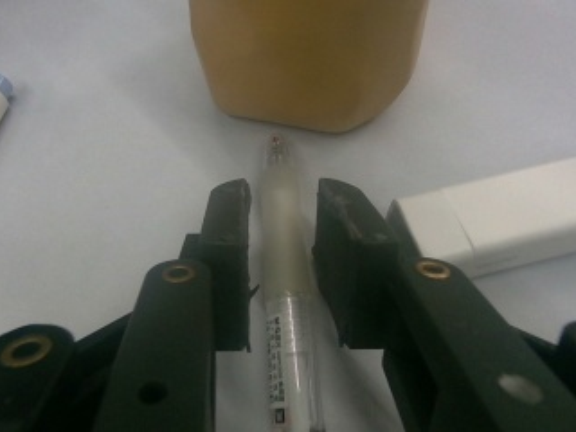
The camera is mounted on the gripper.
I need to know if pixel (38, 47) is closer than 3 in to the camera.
No

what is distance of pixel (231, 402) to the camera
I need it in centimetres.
Pixel (231, 402) sits about 9.1 cm away.

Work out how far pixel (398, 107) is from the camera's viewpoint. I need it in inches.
About 5.4 in.

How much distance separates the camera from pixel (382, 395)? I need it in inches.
Roughly 3.7 in.

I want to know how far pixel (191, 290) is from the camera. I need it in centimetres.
Depth: 6.6 cm.

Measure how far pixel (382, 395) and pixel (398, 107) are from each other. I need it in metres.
roughly 0.092 m

